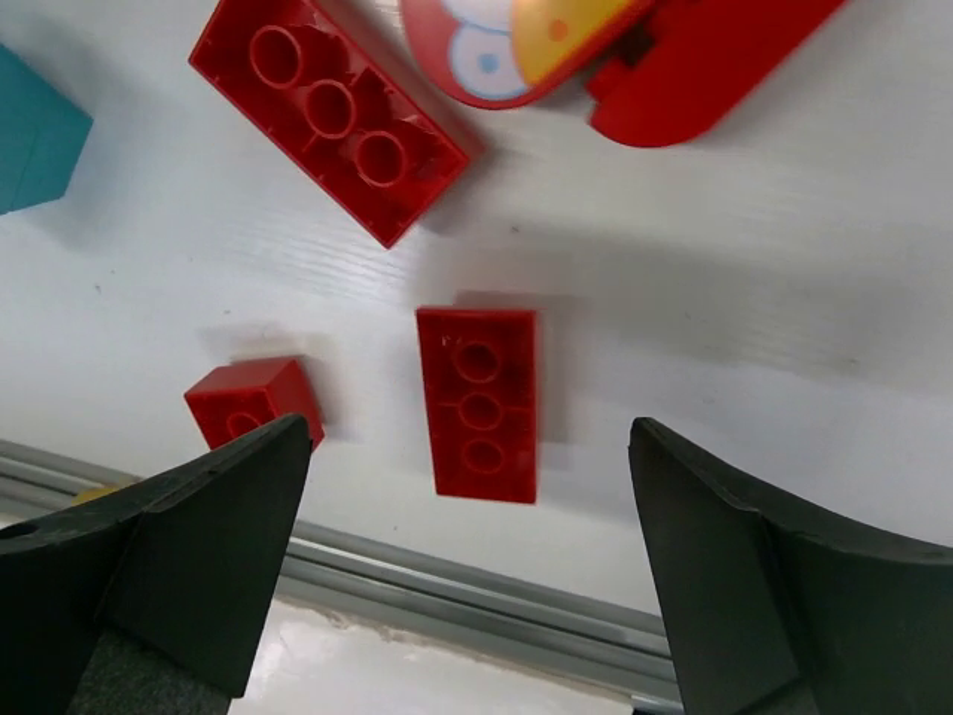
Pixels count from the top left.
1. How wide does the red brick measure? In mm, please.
33 millimetres
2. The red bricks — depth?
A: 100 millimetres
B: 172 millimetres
B
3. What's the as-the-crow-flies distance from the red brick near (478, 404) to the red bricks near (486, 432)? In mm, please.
9 millimetres
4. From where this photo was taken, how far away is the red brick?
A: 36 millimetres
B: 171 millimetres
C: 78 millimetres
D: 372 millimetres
B
